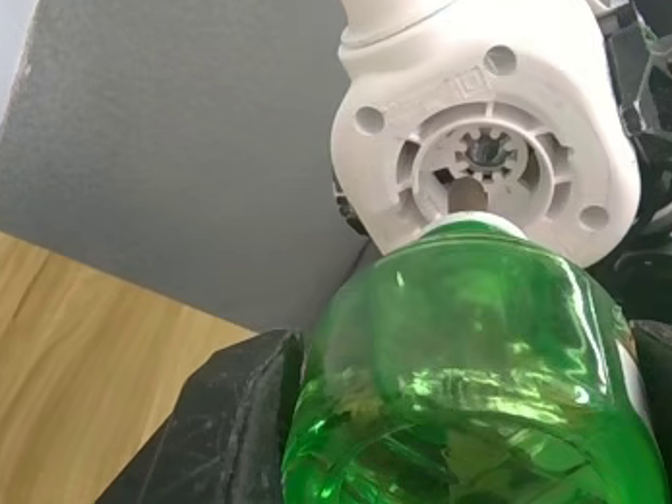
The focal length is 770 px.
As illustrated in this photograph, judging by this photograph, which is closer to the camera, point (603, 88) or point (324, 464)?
point (324, 464)

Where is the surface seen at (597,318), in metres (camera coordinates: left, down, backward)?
(-0.031, 0.008, -0.088)

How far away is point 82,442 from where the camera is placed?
0.448 meters

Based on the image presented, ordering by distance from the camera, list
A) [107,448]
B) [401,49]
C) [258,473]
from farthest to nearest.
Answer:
[107,448], [401,49], [258,473]

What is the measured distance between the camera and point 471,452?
8.1 centimetres

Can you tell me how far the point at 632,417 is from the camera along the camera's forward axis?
77 mm

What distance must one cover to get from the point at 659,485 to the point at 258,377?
1.79 inches

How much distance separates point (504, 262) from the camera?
0.092 metres

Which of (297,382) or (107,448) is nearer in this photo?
(297,382)

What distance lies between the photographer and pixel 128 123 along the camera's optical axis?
0.767m

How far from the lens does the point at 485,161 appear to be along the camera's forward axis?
134 millimetres

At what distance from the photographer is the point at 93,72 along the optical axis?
73.2cm

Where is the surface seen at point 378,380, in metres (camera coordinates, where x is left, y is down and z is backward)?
(-0.005, 0.014, -0.081)

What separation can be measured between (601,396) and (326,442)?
3.0cm

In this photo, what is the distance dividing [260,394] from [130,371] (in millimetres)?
450

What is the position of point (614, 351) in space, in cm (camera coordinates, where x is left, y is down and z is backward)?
(-3.2, 1.1, -8.5)

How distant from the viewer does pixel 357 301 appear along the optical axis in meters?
0.097

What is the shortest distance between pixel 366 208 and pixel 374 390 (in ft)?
0.228

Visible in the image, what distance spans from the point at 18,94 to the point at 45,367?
34.1 cm

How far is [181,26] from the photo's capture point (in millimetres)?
720

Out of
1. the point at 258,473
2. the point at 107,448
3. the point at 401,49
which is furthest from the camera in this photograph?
the point at 107,448

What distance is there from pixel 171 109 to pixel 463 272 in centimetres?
70.9

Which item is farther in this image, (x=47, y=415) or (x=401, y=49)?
(x=47, y=415)
